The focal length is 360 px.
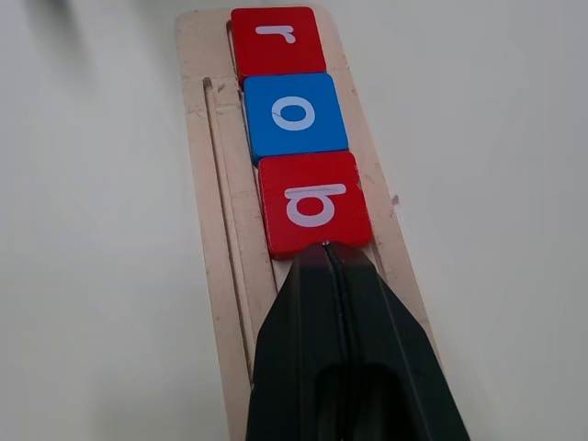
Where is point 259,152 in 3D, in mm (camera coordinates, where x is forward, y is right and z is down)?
(122, -10, -23)

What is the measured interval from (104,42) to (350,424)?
0.509 ft

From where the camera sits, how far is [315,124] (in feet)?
0.418

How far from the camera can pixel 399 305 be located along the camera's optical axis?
0.235ft

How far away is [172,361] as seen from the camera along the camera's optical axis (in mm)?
110

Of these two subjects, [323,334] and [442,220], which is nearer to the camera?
[323,334]

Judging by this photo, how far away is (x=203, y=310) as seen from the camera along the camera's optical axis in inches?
4.52

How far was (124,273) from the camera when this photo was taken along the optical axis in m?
0.117

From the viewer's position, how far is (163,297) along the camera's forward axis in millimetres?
115

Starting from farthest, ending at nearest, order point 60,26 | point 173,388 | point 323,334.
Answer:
point 60,26 > point 173,388 > point 323,334

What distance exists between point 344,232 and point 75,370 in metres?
0.092

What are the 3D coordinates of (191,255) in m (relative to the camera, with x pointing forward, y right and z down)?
(0.120, -0.032, 0.012)

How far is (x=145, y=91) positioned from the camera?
136 mm

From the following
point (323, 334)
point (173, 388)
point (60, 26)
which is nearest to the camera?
point (323, 334)

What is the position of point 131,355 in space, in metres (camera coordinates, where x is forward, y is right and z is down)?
(0.110, -0.048, 0.041)

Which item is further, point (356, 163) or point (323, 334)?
point (356, 163)

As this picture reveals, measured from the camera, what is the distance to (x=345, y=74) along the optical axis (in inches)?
5.66

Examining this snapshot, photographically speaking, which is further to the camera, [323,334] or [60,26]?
[60,26]

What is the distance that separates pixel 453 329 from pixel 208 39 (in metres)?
0.139

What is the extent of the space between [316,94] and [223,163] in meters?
0.042

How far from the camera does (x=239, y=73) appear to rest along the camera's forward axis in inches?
5.16

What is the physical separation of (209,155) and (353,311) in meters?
0.081

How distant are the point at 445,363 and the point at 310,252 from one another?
68 mm
